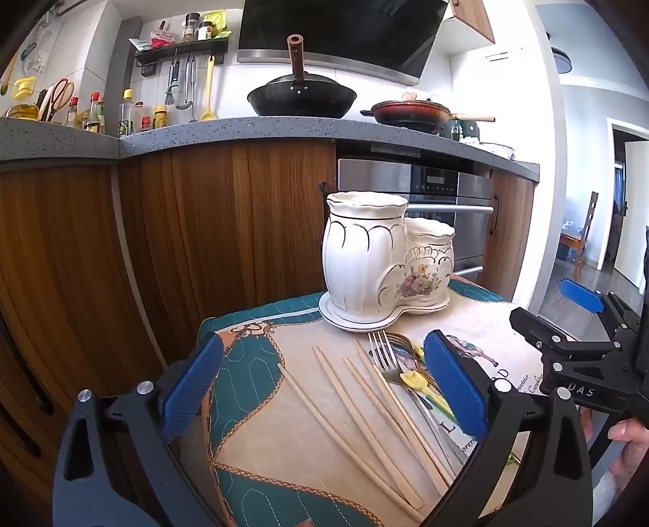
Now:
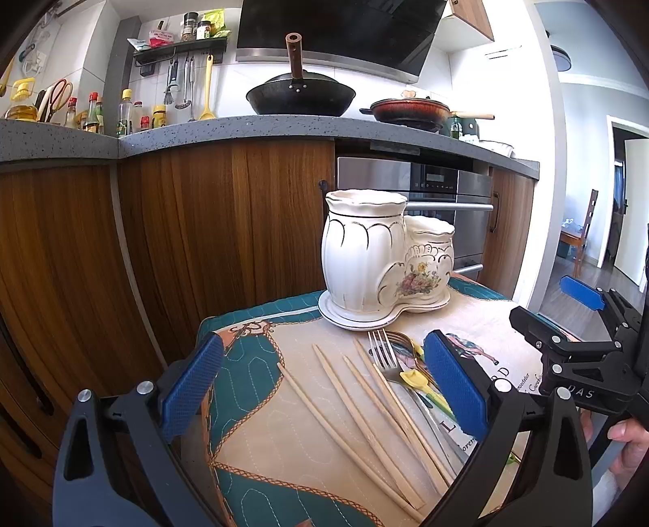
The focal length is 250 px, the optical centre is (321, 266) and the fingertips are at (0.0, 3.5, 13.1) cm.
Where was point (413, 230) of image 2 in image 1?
[413, 232]
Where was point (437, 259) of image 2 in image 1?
[438, 261]
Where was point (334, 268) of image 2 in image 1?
[334, 269]
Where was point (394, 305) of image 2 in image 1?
[394, 307]
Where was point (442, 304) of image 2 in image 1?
[442, 306]
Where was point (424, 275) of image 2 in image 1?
[425, 276]
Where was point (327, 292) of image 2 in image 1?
[328, 293]
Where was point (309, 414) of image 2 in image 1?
[310, 414]
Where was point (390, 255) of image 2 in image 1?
[391, 257]
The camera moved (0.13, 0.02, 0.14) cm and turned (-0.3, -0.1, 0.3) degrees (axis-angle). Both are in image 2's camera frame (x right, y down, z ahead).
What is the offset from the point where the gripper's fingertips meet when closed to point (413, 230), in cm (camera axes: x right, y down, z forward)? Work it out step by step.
Same point in image 1: (413, 232)
Lens distortion: small
Corrected for the turn = (413, 232) rotated by (0.3, 0.1, -0.3) degrees = (413, 230)
Shift in x = 413 − 413 = 0 px, too small to triangulate
Estimated depth ≈ 26.6 cm
Right of the camera ≈ 10.4 cm
Down from the camera ≈ -4.0 cm
From the fingertips = (right, down, depth) − fingertips = (10.4, -4.0, 26.6) − (0.0, 3.5, 13.1) = (10.4, -7.5, 13.5) cm
If I closed now, would that point be between the fingertips? no
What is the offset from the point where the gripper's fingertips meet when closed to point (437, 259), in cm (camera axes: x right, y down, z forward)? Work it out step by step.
Same point in image 1: (438, 261)
Lens distortion: small
Corrected for the turn = (438, 261) rotated by (0.3, 0.1, -0.3) degrees = (439, 259)
Shift in x = 439 − 437 = 2 px, too small to triangulate
Estimated depth ≈ 26.5 cm
Right of the camera ≈ 13.4 cm
Down from the camera ≈ -0.8 cm
From the fingertips = (right, down, depth) − fingertips = (13.4, -0.8, 26.5) − (0.0, 3.5, 13.1) = (13.4, -4.3, 13.4) cm
If I closed now, would that point be between the fingertips? no
